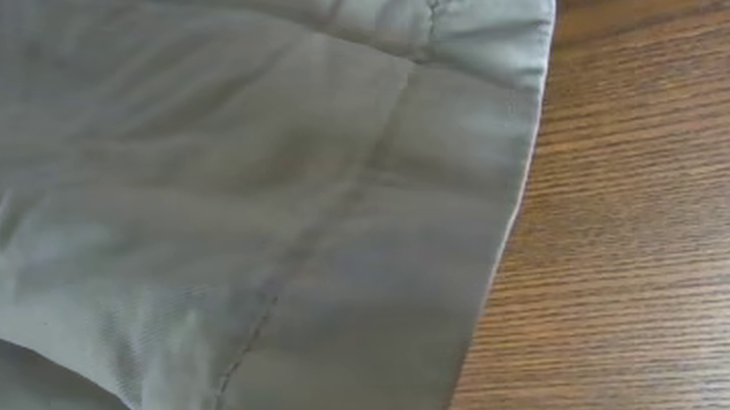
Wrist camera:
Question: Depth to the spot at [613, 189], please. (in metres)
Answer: approx. 0.188 m

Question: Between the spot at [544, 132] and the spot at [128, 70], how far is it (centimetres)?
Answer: approx. 12.3 cm

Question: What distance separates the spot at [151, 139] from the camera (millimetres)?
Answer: approx. 196 mm

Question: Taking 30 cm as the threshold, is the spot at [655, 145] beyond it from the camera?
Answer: no

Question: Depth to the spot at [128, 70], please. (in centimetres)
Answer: approx. 19.9 cm

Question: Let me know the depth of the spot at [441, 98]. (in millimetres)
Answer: approx. 184 mm

